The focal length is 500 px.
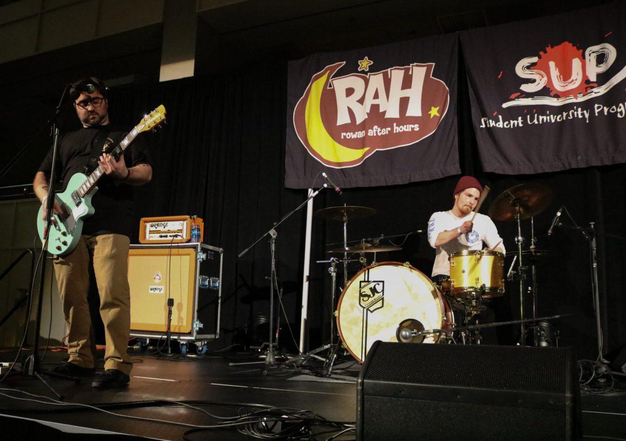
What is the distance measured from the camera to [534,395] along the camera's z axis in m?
1.17

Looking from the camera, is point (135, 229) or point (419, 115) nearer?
point (419, 115)

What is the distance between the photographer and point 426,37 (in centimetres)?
508

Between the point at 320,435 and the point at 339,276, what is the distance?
11.8 feet

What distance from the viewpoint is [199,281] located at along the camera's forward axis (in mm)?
5227

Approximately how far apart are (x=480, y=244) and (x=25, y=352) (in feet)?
14.3

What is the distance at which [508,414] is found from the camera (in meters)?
1.19

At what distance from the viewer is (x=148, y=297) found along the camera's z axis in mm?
5316

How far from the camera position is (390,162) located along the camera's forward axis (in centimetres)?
507

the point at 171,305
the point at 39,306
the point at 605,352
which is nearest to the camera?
the point at 39,306

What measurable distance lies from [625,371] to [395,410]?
3147 mm

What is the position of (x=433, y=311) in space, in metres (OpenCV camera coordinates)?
(0.88, 0.66, 3.65)

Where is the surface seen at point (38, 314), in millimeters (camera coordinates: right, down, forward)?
(-1258, 431, 2303)

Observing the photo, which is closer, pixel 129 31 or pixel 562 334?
pixel 562 334

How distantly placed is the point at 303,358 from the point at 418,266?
5.03 feet

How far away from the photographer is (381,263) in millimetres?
3865

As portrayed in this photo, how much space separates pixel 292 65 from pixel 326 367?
3.54m

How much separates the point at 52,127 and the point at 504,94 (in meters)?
3.82

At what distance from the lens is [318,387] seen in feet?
9.80

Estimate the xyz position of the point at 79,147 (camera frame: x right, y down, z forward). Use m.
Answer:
(-1.35, -0.42, 2.90)

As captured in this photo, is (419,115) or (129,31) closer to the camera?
(419,115)

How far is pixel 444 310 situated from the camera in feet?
11.9

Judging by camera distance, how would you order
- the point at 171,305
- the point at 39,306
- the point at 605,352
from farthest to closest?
1. the point at 171,305
2. the point at 605,352
3. the point at 39,306
